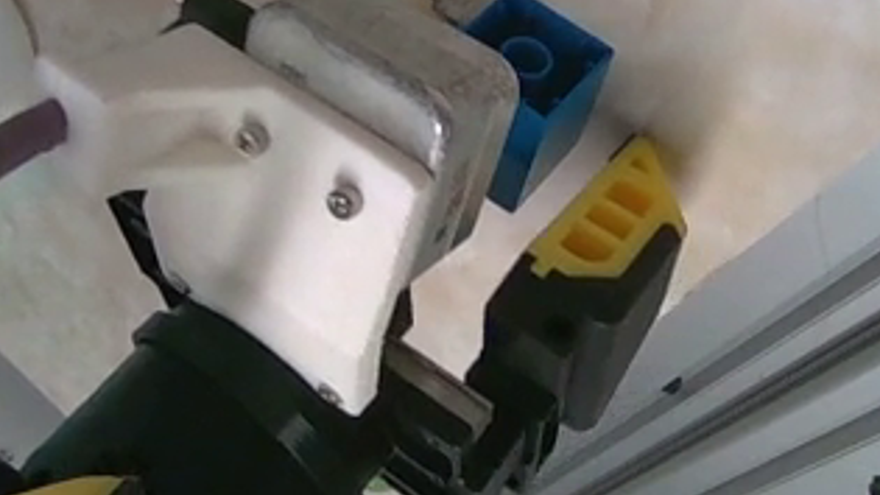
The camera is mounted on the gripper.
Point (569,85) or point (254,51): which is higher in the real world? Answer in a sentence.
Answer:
Point (254,51) is higher.
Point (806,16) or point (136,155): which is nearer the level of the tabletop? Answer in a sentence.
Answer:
It's point (806,16).
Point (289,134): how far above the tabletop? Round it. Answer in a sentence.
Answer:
It's 4 in up.
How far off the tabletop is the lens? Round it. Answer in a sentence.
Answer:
It's 7 in up.
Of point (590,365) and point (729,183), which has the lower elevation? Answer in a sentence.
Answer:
Point (729,183) is lower.
